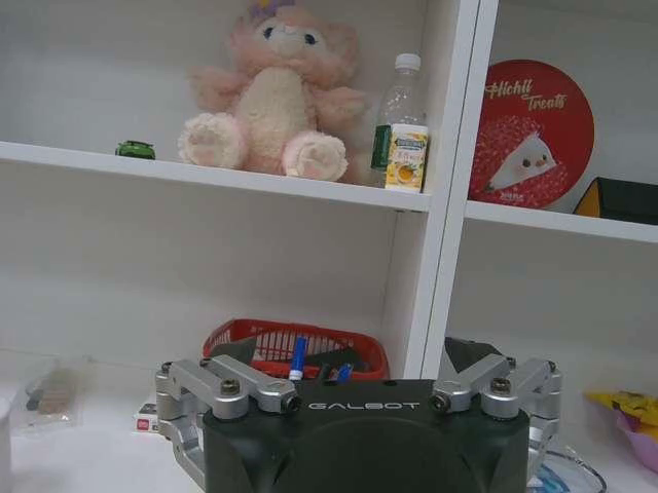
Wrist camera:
(1) Where along the depth axis is the point at (516, 291), counting from the camera?
Solution: 686 mm
(2) Give me the range from the camera to the point at (113, 160).
Solution: 435 mm
(3) Would you say the point at (21, 352) sits under 1000 mm away from the camera?
Solution: yes
(4) how far away is the point at (640, 55) from the camera in this shot
Solution: 636 mm
(5) Distance from the point at (309, 233) to the point at (113, 160)?
Solution: 324 mm
(6) Depth of the point at (537, 54) from the viewer?
Solution: 638 mm
(7) Depth to the point at (309, 233), please.
Solution: 681 mm
(8) Compute the depth of the point at (169, 86) in camera coordinates.
Solution: 657 mm
